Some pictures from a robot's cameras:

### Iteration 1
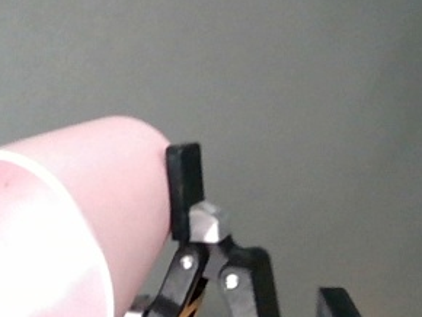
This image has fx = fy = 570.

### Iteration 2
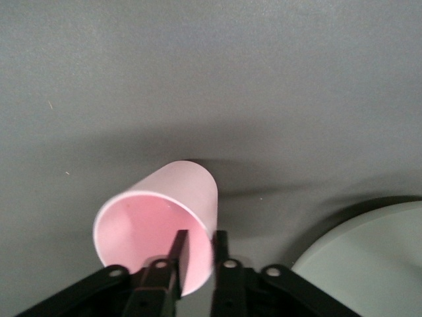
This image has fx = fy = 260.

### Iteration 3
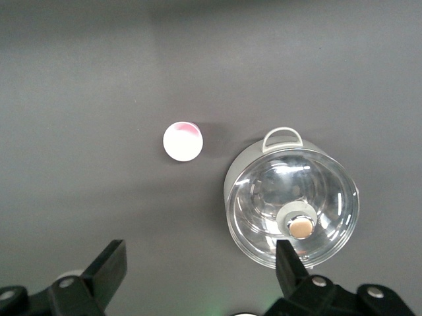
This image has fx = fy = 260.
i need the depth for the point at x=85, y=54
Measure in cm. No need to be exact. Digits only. 53
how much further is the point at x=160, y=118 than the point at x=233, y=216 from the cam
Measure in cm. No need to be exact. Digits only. 8
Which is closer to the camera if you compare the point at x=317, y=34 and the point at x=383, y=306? point at x=383, y=306
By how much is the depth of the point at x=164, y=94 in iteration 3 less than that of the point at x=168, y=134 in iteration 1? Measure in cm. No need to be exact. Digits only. 9
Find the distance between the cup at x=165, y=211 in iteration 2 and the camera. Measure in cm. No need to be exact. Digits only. 21
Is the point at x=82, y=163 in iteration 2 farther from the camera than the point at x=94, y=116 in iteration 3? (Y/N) N.
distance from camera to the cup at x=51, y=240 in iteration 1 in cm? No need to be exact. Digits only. 22
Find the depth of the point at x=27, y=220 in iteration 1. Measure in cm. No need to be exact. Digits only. 22
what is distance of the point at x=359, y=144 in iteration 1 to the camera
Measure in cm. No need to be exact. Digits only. 63
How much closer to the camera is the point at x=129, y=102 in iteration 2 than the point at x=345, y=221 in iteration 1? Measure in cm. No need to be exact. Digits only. 47
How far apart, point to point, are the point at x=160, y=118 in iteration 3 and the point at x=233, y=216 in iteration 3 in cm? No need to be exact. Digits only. 26
